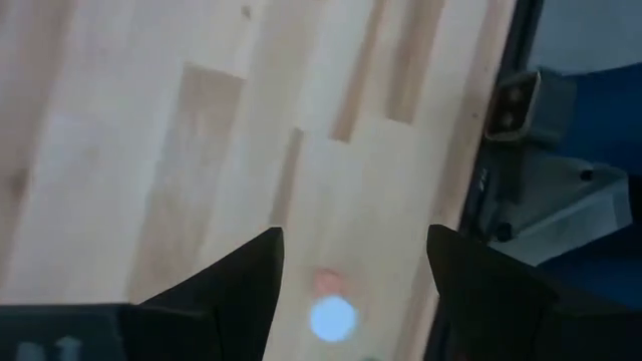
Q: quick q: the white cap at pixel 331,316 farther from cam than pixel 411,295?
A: no
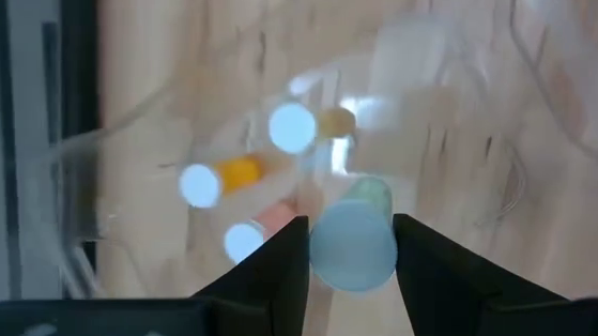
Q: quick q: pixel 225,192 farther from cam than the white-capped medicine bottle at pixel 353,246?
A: yes
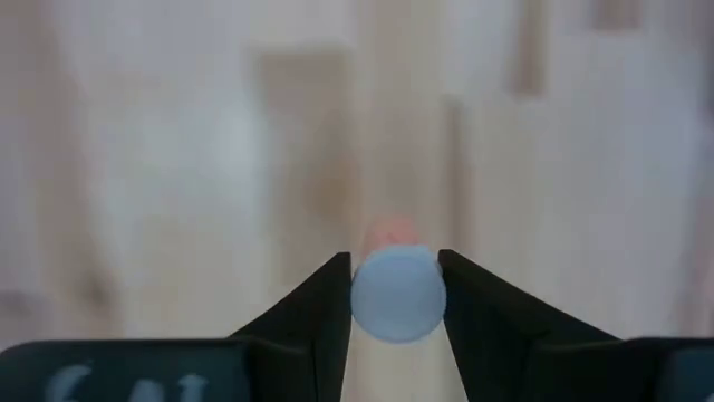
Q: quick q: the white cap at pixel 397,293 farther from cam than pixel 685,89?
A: no
